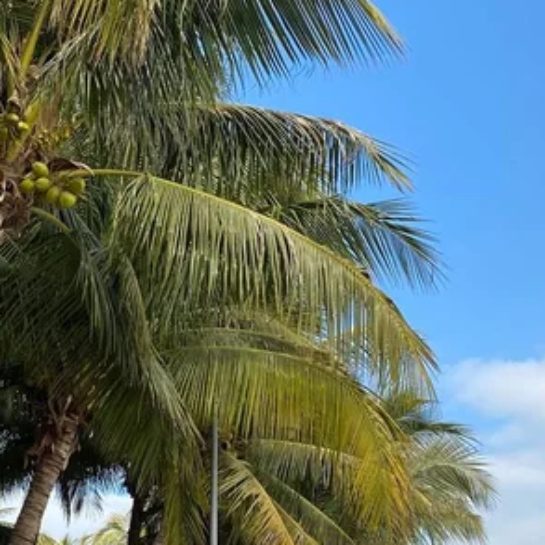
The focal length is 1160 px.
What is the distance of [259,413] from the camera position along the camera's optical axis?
1063 cm

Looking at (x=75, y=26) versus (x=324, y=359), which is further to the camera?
(x=324, y=359)

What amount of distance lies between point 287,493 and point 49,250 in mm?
9411

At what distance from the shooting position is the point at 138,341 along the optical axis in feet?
33.0

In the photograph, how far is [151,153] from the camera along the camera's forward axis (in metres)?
9.45

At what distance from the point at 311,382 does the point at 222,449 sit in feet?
24.0

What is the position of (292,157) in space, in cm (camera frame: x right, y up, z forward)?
(18, 102, 1026)

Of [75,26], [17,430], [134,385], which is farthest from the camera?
[17,430]

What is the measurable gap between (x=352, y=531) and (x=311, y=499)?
87cm

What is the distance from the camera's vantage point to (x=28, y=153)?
768 cm

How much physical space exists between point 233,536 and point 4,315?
31.8 feet

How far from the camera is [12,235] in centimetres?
798

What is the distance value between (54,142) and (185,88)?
143 centimetres

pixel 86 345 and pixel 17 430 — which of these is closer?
pixel 86 345

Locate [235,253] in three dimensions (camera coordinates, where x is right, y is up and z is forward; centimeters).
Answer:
(-27, 13, 836)

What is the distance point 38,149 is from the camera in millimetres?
7757

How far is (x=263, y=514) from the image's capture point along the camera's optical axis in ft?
52.3

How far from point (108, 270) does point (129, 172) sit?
4.98 feet

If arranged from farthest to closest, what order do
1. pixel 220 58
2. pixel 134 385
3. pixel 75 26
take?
pixel 134 385, pixel 220 58, pixel 75 26

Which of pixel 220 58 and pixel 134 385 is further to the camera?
pixel 134 385

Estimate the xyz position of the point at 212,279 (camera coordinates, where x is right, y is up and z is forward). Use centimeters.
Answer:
(-43, -5, 842)

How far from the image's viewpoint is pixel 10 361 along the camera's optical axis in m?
12.2

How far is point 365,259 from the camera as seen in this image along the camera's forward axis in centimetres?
1209
